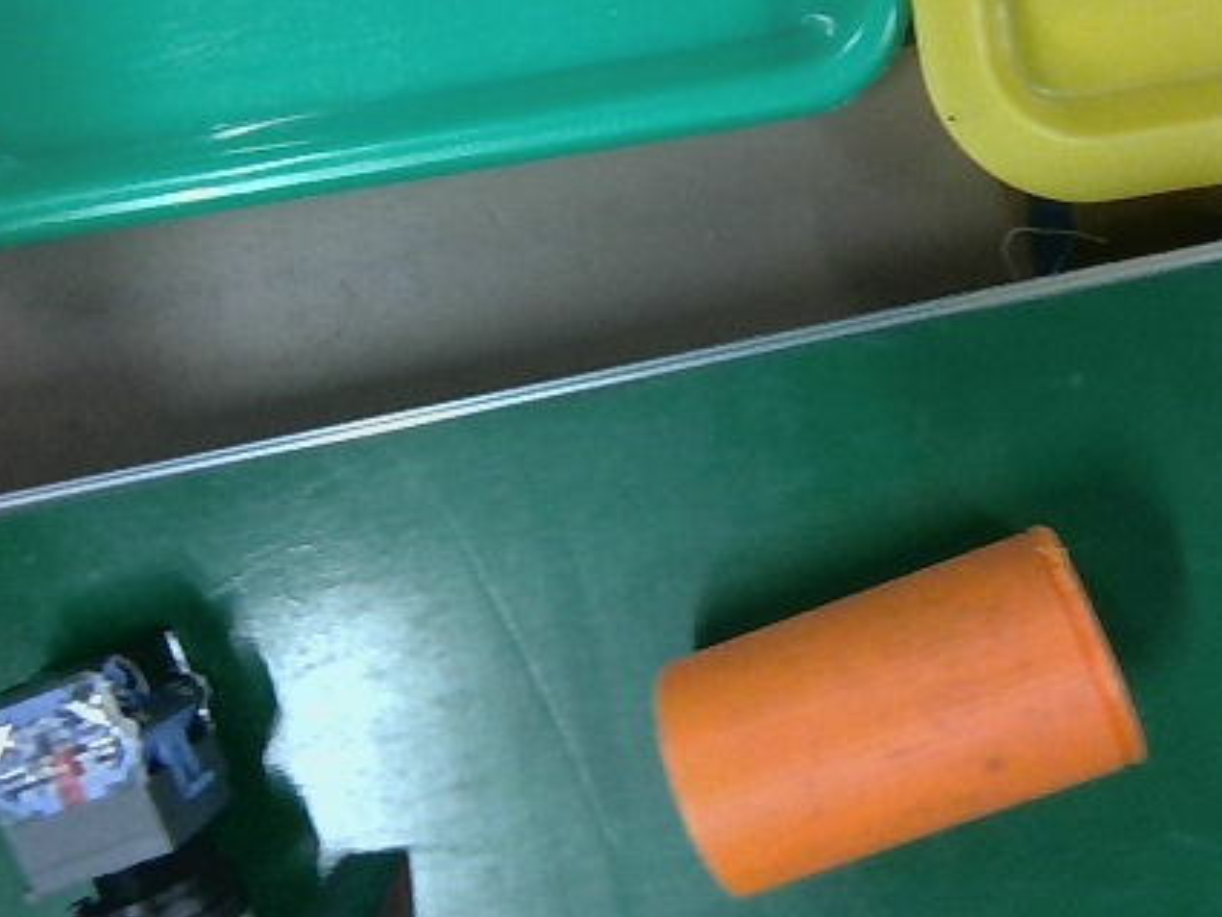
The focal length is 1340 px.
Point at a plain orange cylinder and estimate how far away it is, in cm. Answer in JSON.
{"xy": [935, 699], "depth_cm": 23.7}
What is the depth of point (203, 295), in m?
0.337
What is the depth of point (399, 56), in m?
0.323
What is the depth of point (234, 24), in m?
0.324
